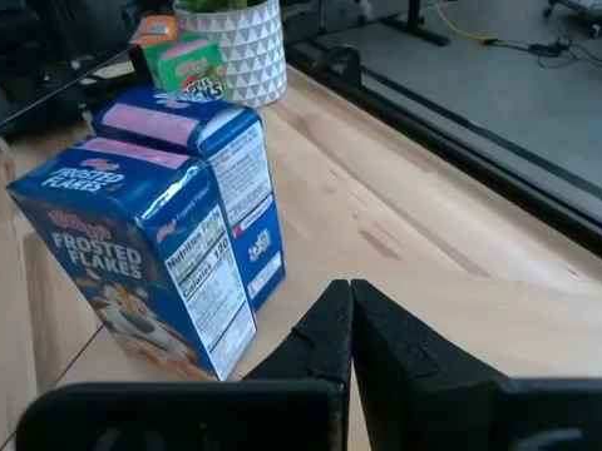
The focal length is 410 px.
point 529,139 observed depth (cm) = 196.6
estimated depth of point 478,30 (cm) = 310.0
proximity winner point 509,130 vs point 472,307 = point 472,307
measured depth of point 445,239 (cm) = 35.2
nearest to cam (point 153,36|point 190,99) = point 190,99
